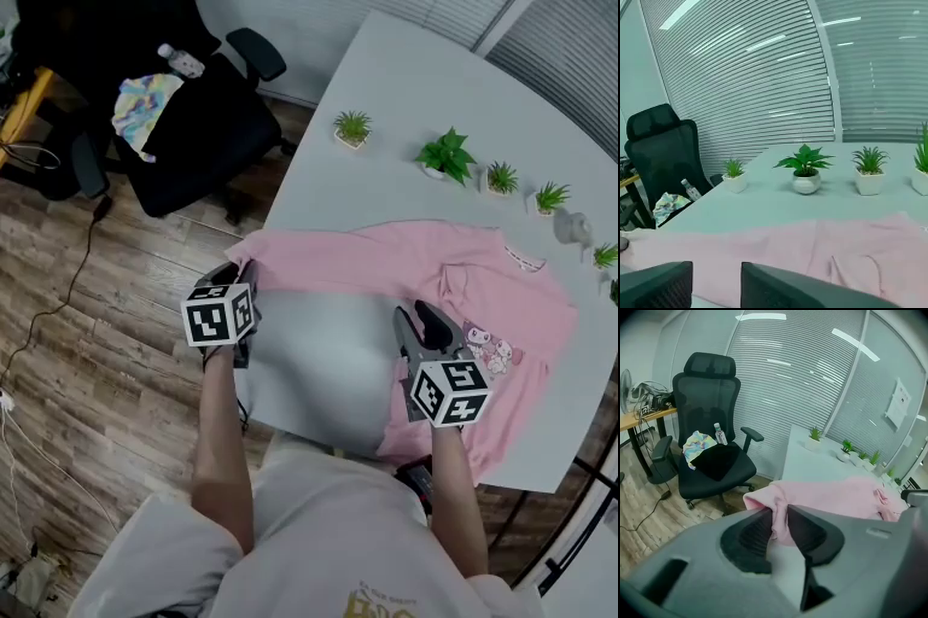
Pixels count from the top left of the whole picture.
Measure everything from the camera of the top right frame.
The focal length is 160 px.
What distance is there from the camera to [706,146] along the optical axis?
1076mm

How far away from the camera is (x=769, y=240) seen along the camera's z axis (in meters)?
0.225

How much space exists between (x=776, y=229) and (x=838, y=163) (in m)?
0.318

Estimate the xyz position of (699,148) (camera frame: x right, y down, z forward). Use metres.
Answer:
(-0.541, -0.058, 1.105)

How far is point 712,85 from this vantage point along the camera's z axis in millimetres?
895

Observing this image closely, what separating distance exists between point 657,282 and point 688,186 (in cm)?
101.1

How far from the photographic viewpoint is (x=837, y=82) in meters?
0.677

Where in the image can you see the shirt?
[887,261]

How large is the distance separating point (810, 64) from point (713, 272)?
31.57 inches

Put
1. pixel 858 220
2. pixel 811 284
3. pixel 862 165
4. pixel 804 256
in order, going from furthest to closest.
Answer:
pixel 862 165, pixel 858 220, pixel 804 256, pixel 811 284

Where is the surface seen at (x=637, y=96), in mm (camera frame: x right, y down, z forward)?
(-1304, -665, 1206)

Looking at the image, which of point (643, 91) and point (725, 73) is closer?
point (725, 73)

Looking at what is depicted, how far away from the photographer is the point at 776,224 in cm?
26.2

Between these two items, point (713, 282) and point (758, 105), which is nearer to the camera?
point (713, 282)

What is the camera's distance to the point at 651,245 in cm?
20.2

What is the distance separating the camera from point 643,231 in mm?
233

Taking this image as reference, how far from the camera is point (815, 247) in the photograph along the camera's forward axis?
0.675 feet

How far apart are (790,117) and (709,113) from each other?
515 millimetres
